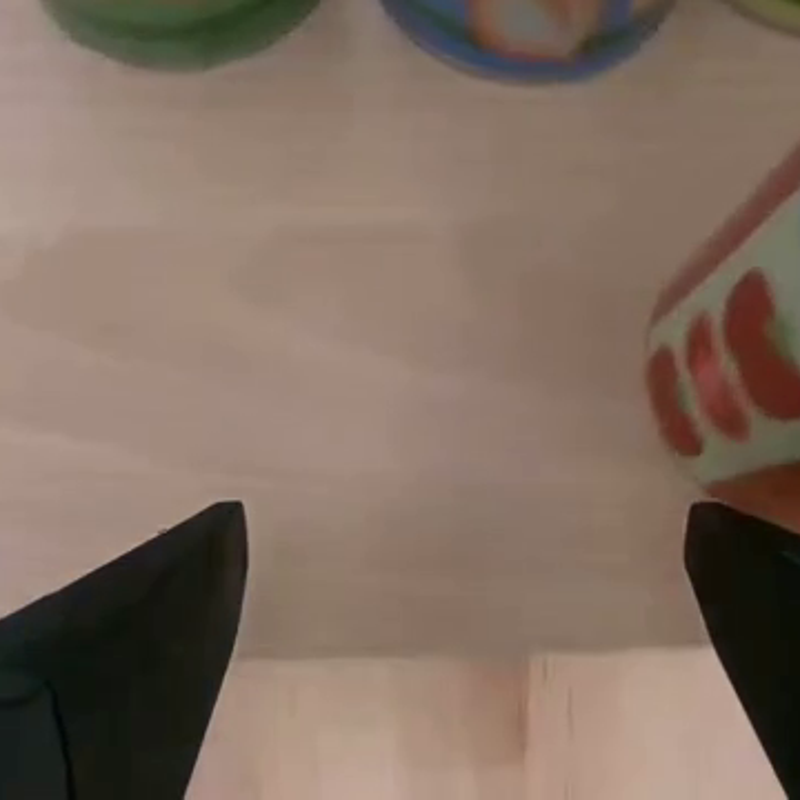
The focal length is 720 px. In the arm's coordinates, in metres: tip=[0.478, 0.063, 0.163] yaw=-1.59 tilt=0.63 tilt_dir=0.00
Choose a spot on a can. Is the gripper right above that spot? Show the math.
Can: pixel (516, 41)
Spot straight below the gripper: (470, 541)
Offset right in the picture ≈ 0.009 m
Offset up in the picture ≈ 0.092 m
Picture right, in the arm's axes = (cos(yaw), sin(yaw)) = (cos(-1.59), sin(-1.59)) = (-0.019, -1.000)
Picture up, in the arm's axes = (-sin(yaw), cos(yaw)) = (1.000, -0.019)
Move = offset right * picture right + offset up * picture up = 0.009 * (-0.019, -1.000) + 0.092 * (1.000, -0.019) = (0.092, -0.011) m
Goal = tip + move = (0.478, 0.063) + (0.092, -0.011) = (0.570, 0.052) m
Distance to move = sqrt(0.092^2 + (-0.011)^2) = 0.093 m
Lined up (within 0.02 m)? 0.093 >= 0.02, so no
